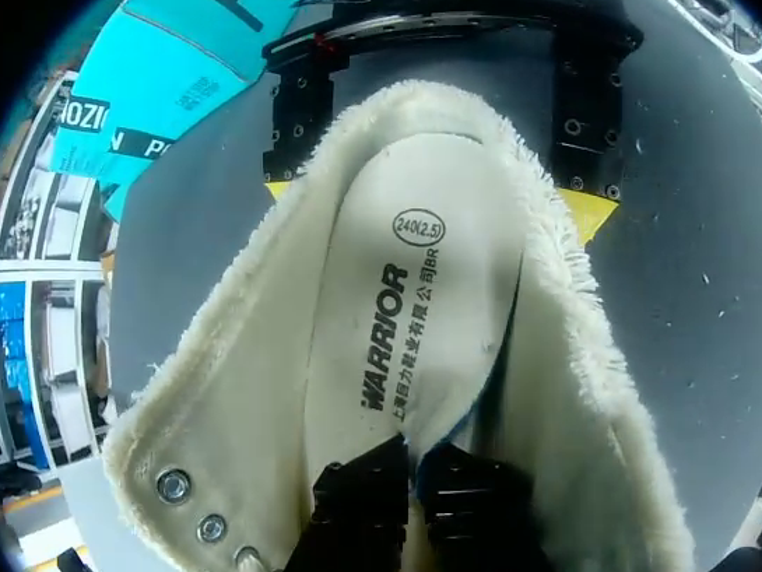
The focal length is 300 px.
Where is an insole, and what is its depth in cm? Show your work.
Location: (422, 267)
Edge pixels: (319, 297), (505, 330)
Apparent span = sqrt((505 - 319)**2 + (330 - 297)**2) = 189 px
Real span ~ 6.0 cm
Distance from the camera = focal length * real span / apparent span = 300 * 6.0 / 189 = 9.5 cm
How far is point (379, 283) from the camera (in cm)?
9.1
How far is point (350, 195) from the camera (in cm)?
8.9
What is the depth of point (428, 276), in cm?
8.8
